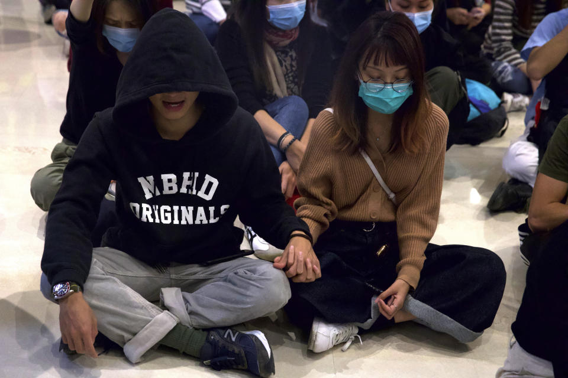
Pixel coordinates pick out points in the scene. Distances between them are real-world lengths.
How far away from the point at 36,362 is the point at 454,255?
4.11ft

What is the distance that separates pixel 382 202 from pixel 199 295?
2.05ft

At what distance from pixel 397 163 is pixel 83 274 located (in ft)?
3.15

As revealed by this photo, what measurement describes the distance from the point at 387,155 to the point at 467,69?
192 centimetres

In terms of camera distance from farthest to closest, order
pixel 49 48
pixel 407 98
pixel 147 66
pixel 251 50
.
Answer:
1. pixel 49 48
2. pixel 251 50
3. pixel 407 98
4. pixel 147 66

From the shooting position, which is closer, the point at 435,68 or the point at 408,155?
the point at 408,155

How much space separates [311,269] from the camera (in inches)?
72.5

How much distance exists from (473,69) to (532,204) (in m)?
1.72

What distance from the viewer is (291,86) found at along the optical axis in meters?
2.78

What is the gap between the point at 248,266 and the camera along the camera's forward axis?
192 cm

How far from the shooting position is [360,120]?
79.6 inches

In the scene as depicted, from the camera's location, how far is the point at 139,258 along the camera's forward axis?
1932 mm

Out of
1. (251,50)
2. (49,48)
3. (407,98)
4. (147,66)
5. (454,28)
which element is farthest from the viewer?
(49,48)

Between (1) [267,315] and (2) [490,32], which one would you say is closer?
(1) [267,315]

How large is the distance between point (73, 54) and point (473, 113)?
6.69 feet

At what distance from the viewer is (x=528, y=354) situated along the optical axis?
155 cm

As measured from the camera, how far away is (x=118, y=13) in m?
2.16

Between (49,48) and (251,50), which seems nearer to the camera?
(251,50)

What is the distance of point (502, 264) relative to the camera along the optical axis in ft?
6.61

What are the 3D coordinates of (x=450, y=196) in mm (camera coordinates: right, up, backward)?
(735, -35, -2928)

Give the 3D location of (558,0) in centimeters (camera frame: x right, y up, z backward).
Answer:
(150, 103, -362)

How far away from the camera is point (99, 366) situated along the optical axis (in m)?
1.80

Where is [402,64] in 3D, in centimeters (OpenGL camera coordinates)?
(34, 36, -190)
